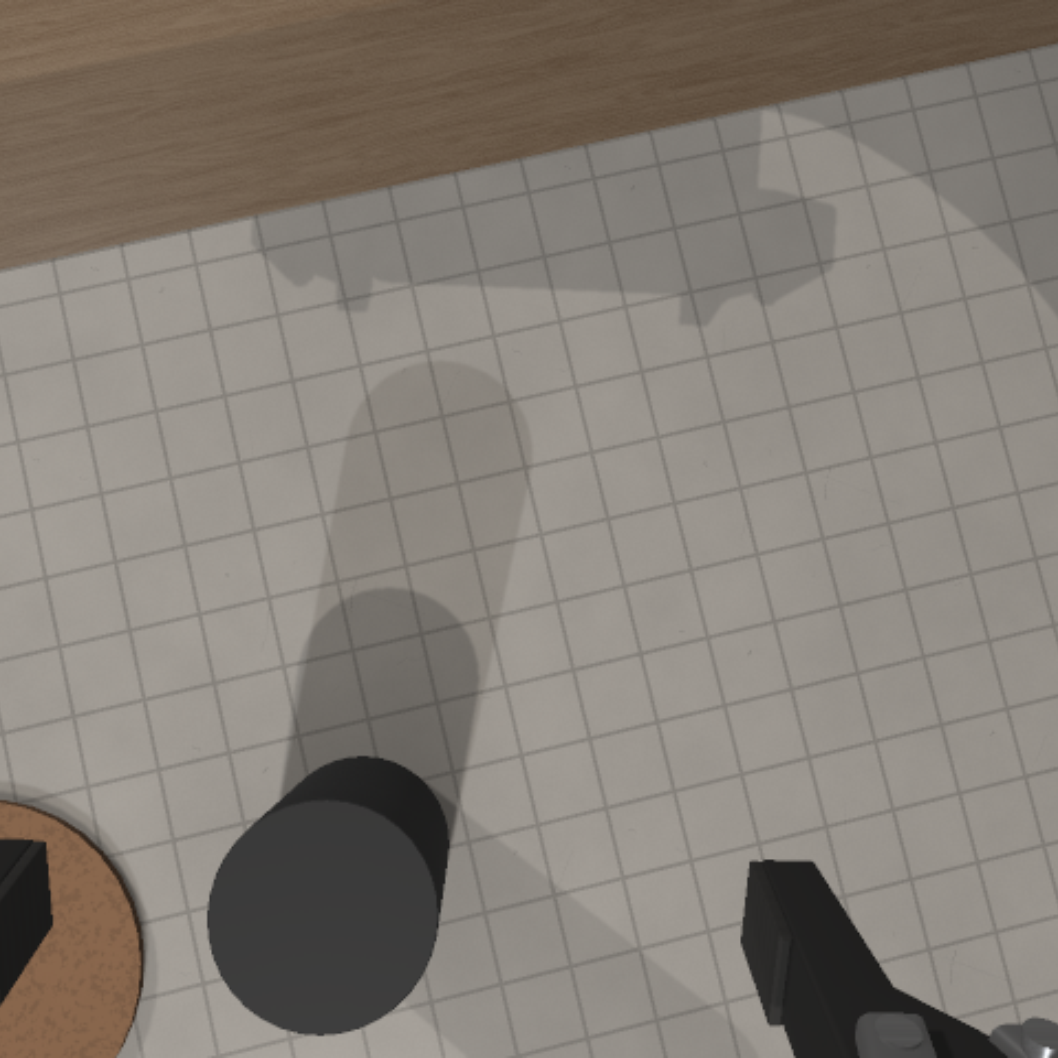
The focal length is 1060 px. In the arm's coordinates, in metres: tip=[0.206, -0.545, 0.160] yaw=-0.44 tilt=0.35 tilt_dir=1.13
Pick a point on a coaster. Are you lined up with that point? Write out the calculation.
Coaster: pixel (69, 968)
Where the gripper would land: (448, 731)
Offset right in the picture ≈ -0.113 m
Offset up in the picture ≈ -0.075 m
Picture right, in the arm's axes = (cos(yaw), sin(yaw)) = (cos(-0.44), sin(-0.44)) = (0.905, -0.426)
Picture up, in the arm's axes = (-sin(yaw), cos(yaw)) = (0.426, 0.905)
Move = offset right * picture right + offset up * picture up = -0.113 * (0.905, -0.426) + (-0.075) * (0.426, 0.905) = (-0.134, -0.020) m
Goal = tip + move = (0.206, -0.545) + (-0.134, -0.020) = (0.072, -0.565) m
Length of the move = sqrt((-0.134)^2 + (-0.020)^2) = 0.135 m
Lined up (within 0.02 m)? 0.135 >= 0.02, so no
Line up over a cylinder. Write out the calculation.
Cylinder: pixel (333, 898)
Where the gripper would land: (448, 731)
Offset right in the picture ≈ -0.024 m
Offset up in the picture ≈ -0.032 m
Picture right, in the arm's axes = (cos(yaw), sin(yaw)) = (cos(-0.44), sin(-0.44)) = (0.905, -0.426)
Picture up, in the arm's axes = (-sin(yaw), cos(yaw)) = (0.426, 0.905)
Move = offset right * picture right + offset up * picture up = -0.024 * (0.905, -0.426) + (-0.032) * (0.426, 0.905) = (-0.035, -0.019) m
Goal = tip + move = (0.206, -0.545) + (-0.035, -0.019) = (0.171, -0.564) m
Length of the move = sqrt((-0.035)^2 + (-0.019)^2) = 0.040 m
Already lined up (within 0.02 m)? 0.040 >= 0.02, so no
